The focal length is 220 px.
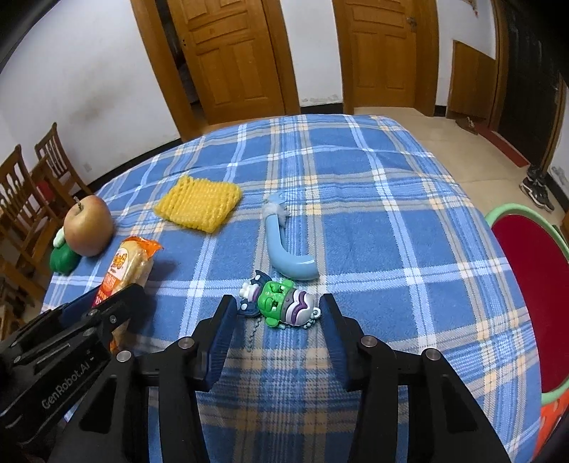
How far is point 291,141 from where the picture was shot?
9.54 inches

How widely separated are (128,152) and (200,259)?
2.04 meters

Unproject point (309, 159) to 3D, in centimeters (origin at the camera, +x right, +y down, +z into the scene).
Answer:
(3.1, -8.8, 21.6)

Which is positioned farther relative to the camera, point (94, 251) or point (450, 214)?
point (94, 251)

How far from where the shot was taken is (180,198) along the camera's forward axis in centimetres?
19.4

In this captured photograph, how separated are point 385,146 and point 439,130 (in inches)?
71.56

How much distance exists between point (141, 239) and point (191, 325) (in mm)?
72

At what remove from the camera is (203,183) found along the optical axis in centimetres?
20.4

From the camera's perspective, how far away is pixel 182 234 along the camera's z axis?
18.4 cm

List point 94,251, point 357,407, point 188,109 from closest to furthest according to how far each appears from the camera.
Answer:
1. point 357,407
2. point 94,251
3. point 188,109

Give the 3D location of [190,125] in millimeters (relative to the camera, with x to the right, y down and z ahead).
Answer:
(-744, -993, 1546)

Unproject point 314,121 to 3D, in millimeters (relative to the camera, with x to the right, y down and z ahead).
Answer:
(46, -162, 259)

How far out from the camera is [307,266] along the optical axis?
12.6 centimetres

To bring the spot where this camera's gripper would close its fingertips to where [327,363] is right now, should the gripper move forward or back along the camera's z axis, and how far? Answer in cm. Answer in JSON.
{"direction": "back", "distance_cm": 2.5}

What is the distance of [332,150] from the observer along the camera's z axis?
21.8cm

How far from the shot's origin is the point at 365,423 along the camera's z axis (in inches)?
1.59

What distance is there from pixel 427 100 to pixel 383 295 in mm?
2283

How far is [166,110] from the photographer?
4.304 ft

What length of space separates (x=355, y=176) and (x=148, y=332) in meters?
0.22

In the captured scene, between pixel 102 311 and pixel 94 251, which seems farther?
pixel 94 251

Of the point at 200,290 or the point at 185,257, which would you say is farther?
the point at 185,257

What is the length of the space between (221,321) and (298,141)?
0.22m

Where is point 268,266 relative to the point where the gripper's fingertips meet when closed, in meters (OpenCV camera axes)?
(-0.009, -0.021, 0.020)

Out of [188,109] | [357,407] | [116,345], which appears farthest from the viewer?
[188,109]

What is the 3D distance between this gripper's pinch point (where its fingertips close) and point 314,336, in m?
0.03

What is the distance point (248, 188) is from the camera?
204 mm

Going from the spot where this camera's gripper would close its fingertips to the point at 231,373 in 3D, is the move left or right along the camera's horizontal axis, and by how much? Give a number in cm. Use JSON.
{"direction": "left", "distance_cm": 2.9}
